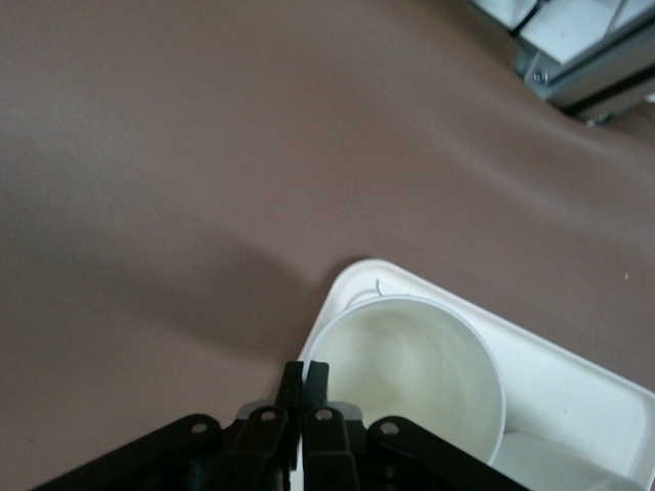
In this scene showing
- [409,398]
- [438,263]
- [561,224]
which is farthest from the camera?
[561,224]

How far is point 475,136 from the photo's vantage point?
1.034 feet

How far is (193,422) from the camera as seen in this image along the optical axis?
0.111m

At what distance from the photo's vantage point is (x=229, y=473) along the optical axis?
0.087 meters

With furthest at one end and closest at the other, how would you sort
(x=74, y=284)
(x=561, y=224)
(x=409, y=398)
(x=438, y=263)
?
(x=561, y=224)
(x=438, y=263)
(x=74, y=284)
(x=409, y=398)

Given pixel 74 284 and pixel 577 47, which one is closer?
pixel 74 284

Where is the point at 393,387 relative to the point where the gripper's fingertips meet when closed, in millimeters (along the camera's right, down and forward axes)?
(44, 11, 48)

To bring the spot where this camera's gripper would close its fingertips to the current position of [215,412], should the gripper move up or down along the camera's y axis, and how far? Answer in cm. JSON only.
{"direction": "down", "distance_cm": 5.0}

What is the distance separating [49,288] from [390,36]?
0.304 metres

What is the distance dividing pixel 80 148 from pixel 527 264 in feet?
1.119

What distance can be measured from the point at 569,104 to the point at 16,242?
421 millimetres

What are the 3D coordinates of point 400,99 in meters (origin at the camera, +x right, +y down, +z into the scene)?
(0.054, -0.116, 0.305)

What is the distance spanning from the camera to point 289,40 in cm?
29.2

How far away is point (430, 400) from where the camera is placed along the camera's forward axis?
0.617ft

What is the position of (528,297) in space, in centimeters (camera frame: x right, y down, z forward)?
(15.9, 3.8, 31.8)

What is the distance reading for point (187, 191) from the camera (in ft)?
0.904

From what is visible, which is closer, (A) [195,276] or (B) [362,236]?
(A) [195,276]

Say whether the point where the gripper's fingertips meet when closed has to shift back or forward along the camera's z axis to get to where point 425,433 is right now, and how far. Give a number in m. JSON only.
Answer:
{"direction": "back", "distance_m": 0.056}

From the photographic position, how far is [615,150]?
0.338 m

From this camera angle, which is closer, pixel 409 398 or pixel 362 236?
pixel 409 398

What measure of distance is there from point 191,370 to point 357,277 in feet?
0.432

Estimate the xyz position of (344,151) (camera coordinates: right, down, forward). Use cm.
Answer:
(1.0, -7.3, 29.6)

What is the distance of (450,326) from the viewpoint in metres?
0.170

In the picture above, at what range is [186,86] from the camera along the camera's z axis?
0.278 m

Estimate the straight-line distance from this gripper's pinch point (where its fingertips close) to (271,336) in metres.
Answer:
0.122

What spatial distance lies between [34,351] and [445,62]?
1.183 ft

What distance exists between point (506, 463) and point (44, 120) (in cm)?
38.4
